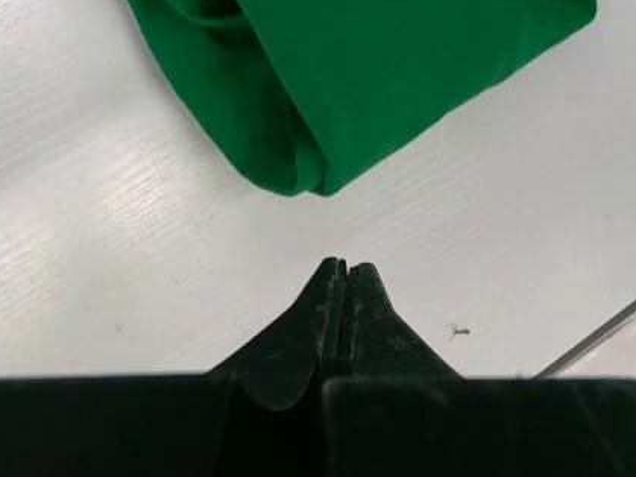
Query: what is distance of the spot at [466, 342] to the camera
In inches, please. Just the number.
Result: 13.5
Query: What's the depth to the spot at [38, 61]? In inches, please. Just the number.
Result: 8.4
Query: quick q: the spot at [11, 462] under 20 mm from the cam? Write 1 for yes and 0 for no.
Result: 0
